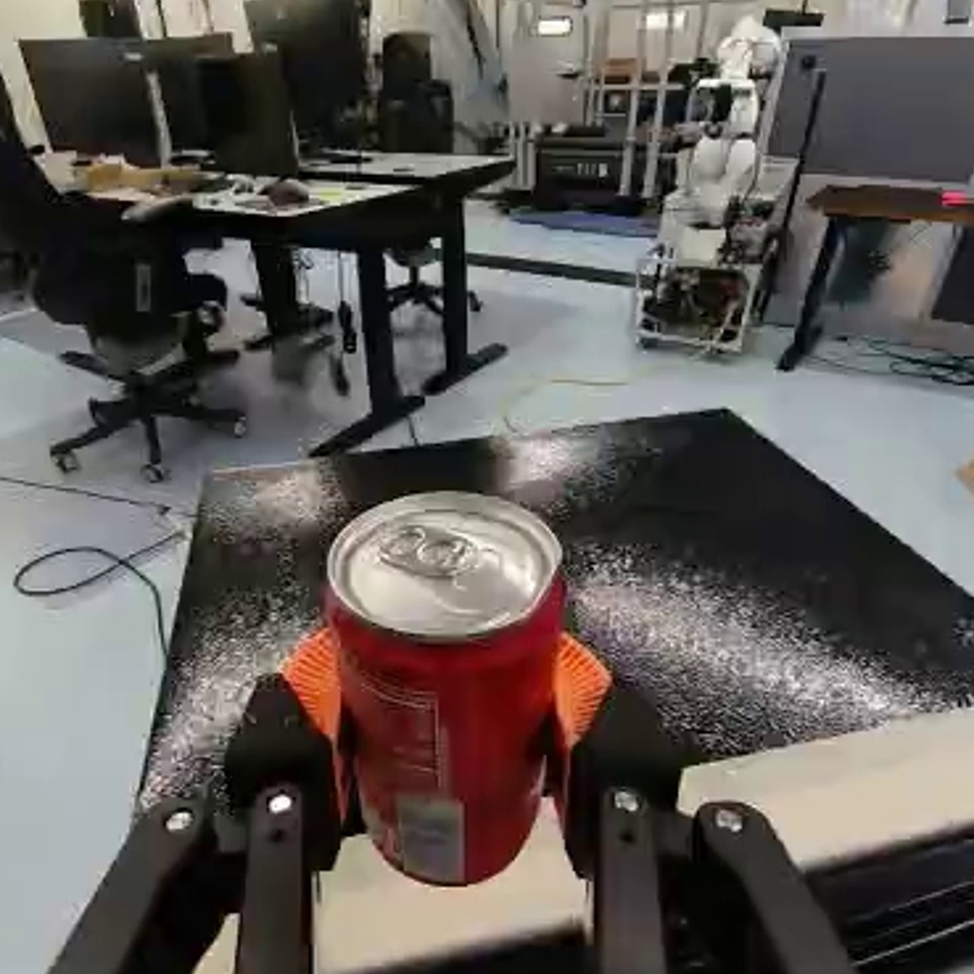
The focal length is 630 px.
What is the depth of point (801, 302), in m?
2.921
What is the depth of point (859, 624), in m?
0.358
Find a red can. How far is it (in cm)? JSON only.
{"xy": [444, 721], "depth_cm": 14.5}
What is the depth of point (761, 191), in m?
2.759
